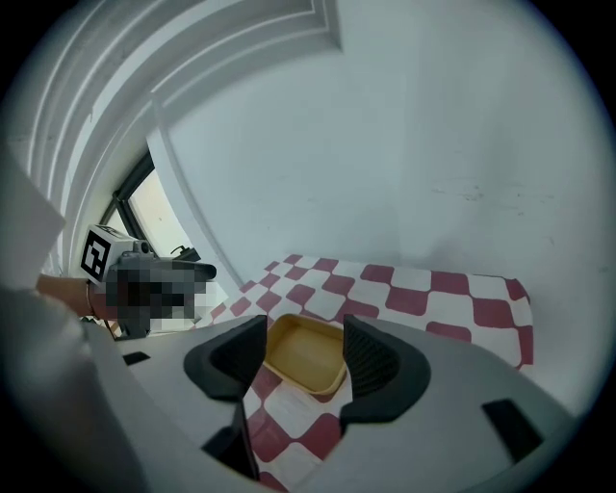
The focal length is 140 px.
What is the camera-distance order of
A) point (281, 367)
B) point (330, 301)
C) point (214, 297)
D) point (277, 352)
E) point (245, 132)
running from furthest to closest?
point (214, 297) → point (245, 132) → point (330, 301) → point (277, 352) → point (281, 367)

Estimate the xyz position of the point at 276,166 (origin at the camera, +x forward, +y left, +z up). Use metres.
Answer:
(0.580, 0.129, 0.334)

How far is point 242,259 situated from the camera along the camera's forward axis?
74.0 cm

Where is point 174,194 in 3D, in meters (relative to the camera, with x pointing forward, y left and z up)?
(0.540, 0.635, 0.238)

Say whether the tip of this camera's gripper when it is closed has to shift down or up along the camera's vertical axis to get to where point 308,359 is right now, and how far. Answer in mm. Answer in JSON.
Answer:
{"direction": "down", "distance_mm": 166}

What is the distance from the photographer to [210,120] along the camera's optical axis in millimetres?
473

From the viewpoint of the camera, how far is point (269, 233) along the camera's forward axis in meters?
0.694

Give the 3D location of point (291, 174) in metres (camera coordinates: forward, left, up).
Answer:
(0.598, 0.067, 0.299)

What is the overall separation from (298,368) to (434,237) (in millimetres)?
613

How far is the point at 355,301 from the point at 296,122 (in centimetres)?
69.2

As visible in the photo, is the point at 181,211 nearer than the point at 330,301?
No

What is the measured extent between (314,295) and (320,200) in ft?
1.399

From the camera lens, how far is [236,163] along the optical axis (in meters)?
0.562

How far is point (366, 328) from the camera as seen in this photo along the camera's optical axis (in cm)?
8.2

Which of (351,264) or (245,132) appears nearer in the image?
(351,264)

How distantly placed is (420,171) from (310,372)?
0.659 meters

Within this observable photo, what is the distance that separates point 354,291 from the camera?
345 mm

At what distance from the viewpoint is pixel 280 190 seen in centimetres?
62.1

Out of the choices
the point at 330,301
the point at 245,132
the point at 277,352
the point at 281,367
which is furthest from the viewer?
the point at 245,132

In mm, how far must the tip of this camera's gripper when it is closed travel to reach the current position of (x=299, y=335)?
232

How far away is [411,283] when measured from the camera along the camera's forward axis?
289 mm

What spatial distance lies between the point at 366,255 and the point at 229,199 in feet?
2.468

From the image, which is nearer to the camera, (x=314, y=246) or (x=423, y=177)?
(x=423, y=177)

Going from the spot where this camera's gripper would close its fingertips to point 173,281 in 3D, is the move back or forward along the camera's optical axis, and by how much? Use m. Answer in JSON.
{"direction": "forward", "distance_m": 0.024}

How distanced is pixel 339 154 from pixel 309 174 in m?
0.159

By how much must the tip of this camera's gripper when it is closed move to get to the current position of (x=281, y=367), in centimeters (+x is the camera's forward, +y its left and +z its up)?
(12.6, 4.2, -18.9)

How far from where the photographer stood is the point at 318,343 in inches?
10.06
